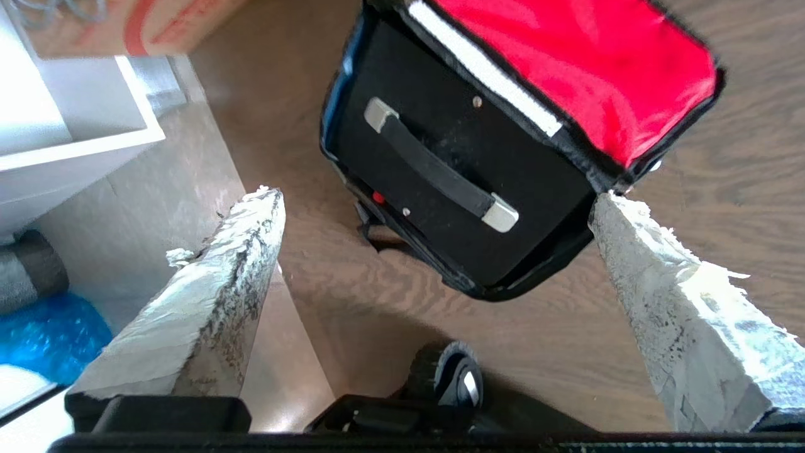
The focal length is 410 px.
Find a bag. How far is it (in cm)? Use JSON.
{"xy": [512, 104], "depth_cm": 35.6}
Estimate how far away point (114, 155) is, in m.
0.741
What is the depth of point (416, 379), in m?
0.622
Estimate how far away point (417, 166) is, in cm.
41.2
